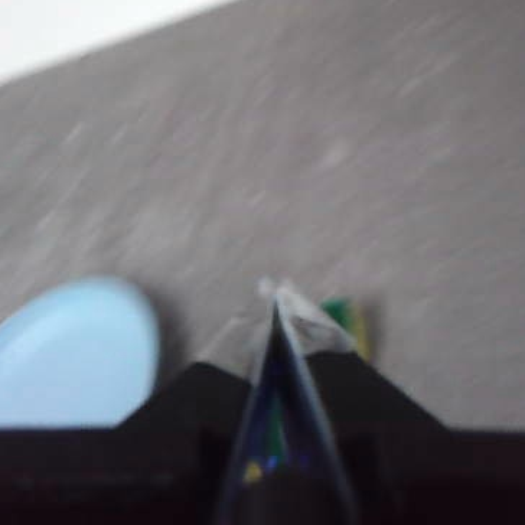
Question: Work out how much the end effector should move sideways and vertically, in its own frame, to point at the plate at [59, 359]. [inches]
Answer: It's 6.6 in left and 9.5 in down in the gripper's frame.

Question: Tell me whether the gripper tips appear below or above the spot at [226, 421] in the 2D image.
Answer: In the 2D image, the gripper tips are above the spot at [226, 421].

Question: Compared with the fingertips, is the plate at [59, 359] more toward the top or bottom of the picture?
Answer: The plate at [59, 359] is nearer the bottom of the picture than the fingertips.

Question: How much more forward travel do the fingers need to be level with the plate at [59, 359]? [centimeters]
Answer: Estimated 30.5 cm.

